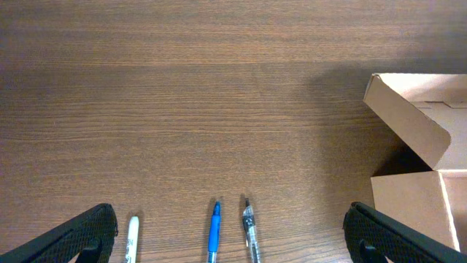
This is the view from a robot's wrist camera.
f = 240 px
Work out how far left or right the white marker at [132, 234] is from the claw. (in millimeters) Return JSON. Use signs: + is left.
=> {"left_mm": 120}
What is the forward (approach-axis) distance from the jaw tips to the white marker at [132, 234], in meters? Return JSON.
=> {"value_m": 0.124}
